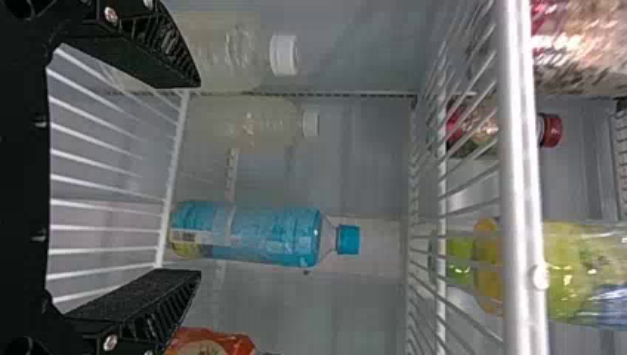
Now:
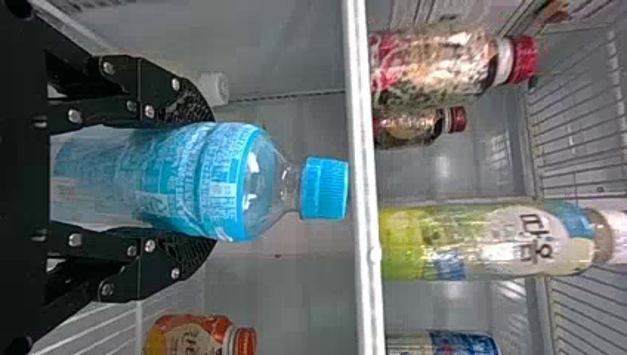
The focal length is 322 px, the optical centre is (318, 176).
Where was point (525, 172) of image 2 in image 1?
[604, 206]
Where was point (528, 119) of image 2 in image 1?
[614, 145]
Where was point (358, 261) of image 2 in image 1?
[512, 283]
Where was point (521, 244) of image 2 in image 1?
out of view
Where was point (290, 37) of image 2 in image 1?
[368, 16]
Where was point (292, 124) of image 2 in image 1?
[338, 127]
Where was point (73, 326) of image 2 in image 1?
hidden
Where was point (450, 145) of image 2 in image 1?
hidden
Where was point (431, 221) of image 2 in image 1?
[590, 240]
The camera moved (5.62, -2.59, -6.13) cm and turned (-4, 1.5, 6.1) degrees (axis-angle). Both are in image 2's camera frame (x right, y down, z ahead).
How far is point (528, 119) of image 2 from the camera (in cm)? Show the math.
In image 1: (614, 145)
Lens distortion: small
Corrected for the turn = (614, 145) rotated by (4, -1.5, -6.1) degrees = (596, 93)
Parallax in x = 596 - 528 = 68 px
Pixels from centre = 596 - 318 = 278 px
Depth = (focal length · move right - pixels from centre · move ahead) / parallax = (322 · 5.62 - 278 · (-6.13)) / 68 = (1809.64 - (-1704.14)) / 68 = 3513.78 / 68 = 51.7 cm
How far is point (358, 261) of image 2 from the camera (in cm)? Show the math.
In image 1: (512, 283)
Lens distortion: small
Corrected for the turn = (512, 283) rotated by (4, -1.5, -6.1) degrees = (506, 237)
Parallax in x = 506 - 358 = 148 px
Pixels from centre = 506 - 318 = 188 px
Depth = (focal length · move right - pixels from centre · move ahead) / parallax = (322 · 5.62 - 188 · (-6.13)) / 148 = (1809.64 - (-1152.44)) / 148 = 2962.08 / 148 = 20.0 cm
